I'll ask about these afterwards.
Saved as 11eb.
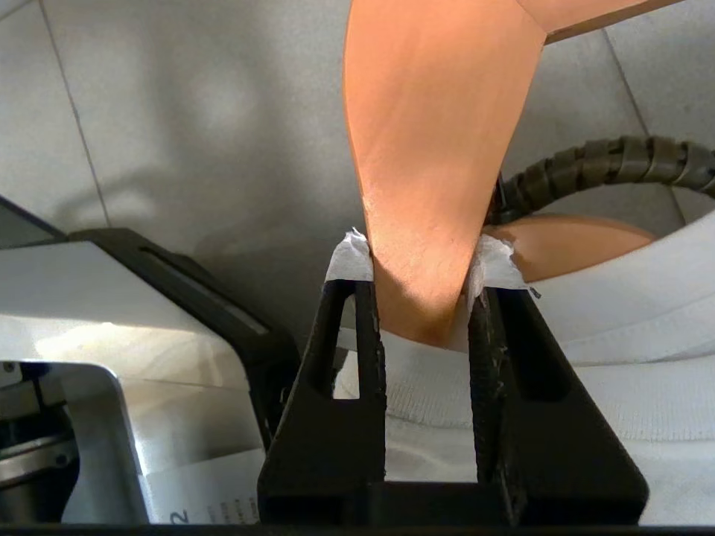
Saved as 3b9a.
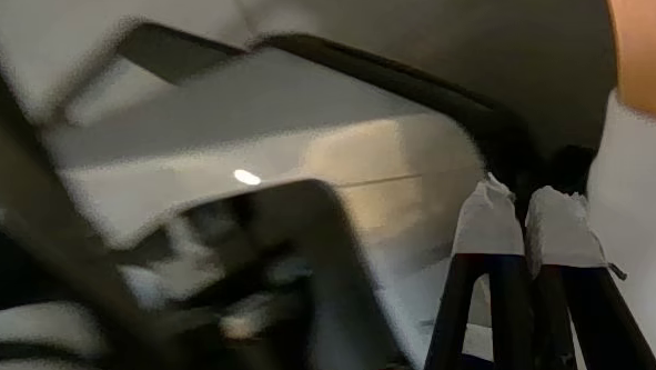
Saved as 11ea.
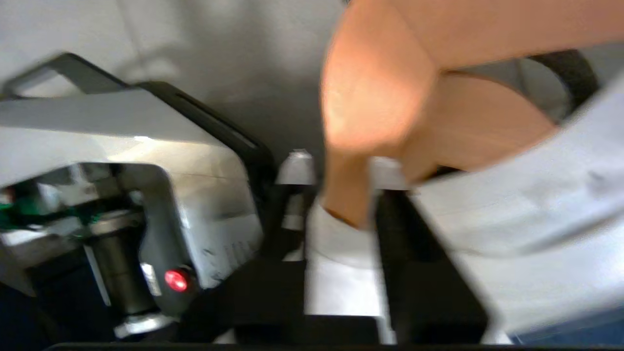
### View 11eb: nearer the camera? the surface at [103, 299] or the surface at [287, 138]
the surface at [103, 299]

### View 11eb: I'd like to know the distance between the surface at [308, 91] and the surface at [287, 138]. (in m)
0.059 m

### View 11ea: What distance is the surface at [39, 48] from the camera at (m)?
0.759 m

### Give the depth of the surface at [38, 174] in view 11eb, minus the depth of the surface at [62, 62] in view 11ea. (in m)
0.301 m

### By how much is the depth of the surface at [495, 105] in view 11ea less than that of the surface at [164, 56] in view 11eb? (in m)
0.523 m

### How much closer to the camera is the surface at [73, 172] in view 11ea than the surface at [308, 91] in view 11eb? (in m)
0.117 m

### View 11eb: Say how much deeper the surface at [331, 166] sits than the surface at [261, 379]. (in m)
0.253 m

